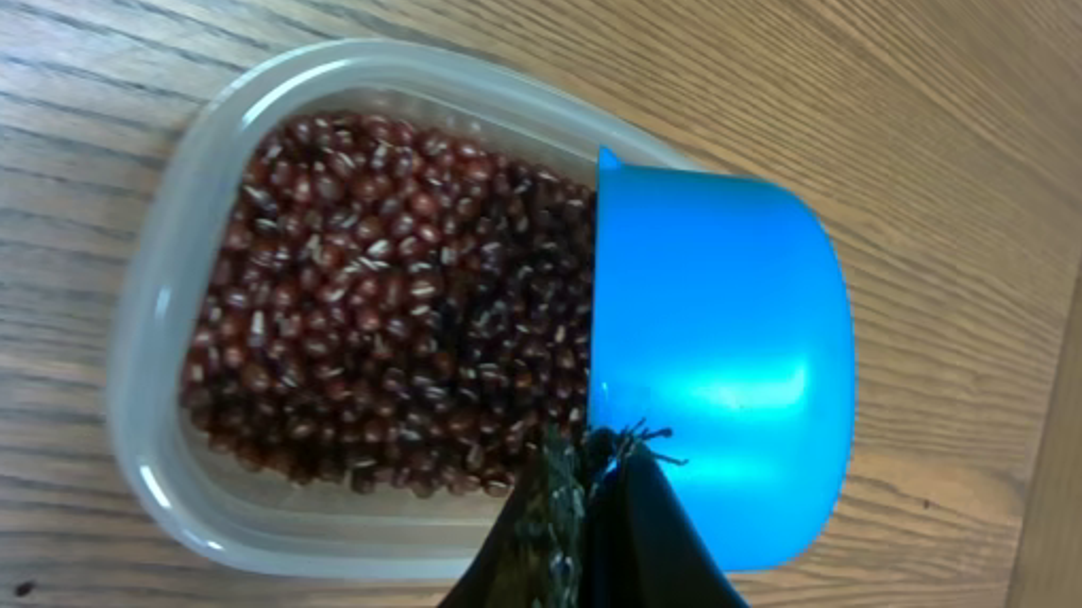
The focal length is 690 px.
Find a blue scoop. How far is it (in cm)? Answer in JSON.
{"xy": [723, 324], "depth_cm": 10.3}
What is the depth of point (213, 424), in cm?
15.0
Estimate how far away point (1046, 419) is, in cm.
51.0
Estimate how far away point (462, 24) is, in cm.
22.4
